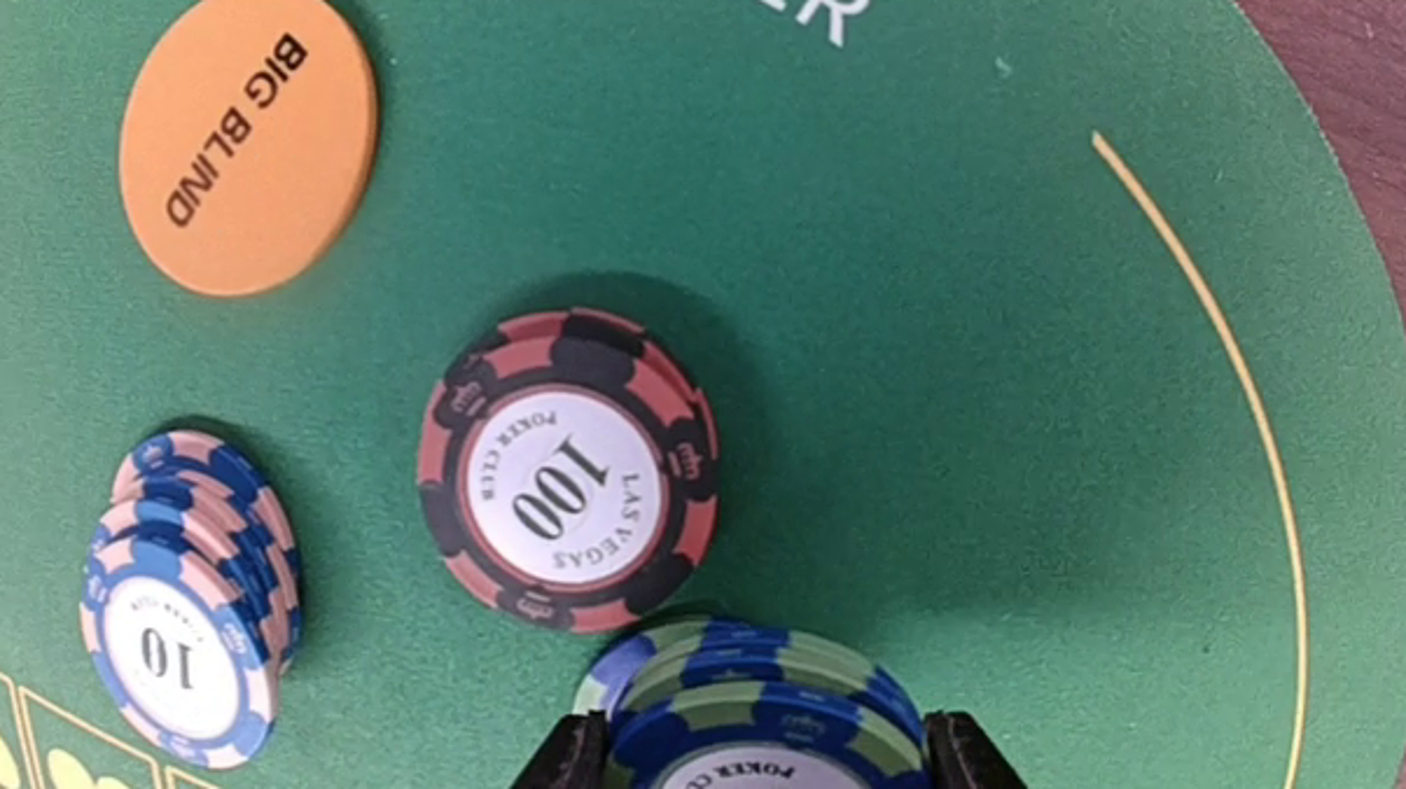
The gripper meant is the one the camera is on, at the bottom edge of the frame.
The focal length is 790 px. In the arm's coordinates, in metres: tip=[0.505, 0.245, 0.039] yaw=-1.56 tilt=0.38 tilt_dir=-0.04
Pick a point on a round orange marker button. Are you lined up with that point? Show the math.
Round orange marker button: pixel (251, 124)
Spot straight below the gripper: (764, 759)
Gap right in the image ≈ -0.075 m
Gap up in the image ≈ 0.088 m
Image right, in the arm's axes = (cos(yaw), sin(yaw)) = (cos(-1.56), sin(-1.56)) = (0.011, -1.000)
Image up, in the arm's axes = (-sin(yaw), cos(yaw)) = (1.000, 0.011)
Move = gap right × image right + gap up × image up = -0.075 × (0.011, -1.000) + 0.088 × (1.000, 0.011) = (0.087, 0.076) m
Target = tip + move = (0.505, 0.245) + (0.087, 0.076) = (0.592, 0.321) m
Distance to move = √(0.087² + 0.076²) = 0.116 m
Lined up (within 0.02 m)? 0.116 ≥ 0.02, so no
